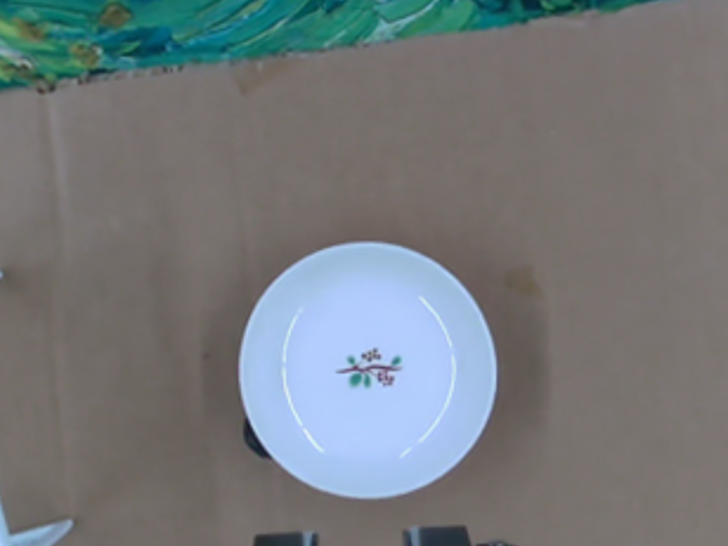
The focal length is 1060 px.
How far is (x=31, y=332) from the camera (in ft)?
1.512

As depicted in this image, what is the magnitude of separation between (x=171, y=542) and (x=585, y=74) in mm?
261

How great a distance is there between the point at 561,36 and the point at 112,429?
9.85 inches

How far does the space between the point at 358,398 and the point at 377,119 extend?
0.380 feet

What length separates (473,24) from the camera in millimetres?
442

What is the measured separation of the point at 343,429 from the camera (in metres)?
0.435

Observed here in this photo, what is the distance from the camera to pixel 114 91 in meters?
0.455

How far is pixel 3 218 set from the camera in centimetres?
46.1

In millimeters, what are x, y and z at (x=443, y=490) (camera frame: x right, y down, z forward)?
(33, 90, 442)

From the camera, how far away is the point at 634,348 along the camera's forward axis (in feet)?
1.423

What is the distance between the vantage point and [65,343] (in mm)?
459

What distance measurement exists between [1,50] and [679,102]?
28.7cm

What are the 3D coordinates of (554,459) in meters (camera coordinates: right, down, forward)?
(0.078, 0.077, 0.437)

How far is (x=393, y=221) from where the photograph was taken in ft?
1.455

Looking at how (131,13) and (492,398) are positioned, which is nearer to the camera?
(492,398)

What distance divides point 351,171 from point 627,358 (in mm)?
137

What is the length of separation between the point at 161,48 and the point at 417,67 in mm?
109

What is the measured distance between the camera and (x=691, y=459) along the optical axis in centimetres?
43.2

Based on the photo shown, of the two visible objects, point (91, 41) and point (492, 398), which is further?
point (91, 41)

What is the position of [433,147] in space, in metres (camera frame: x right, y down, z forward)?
(0.029, -0.052, 0.442)
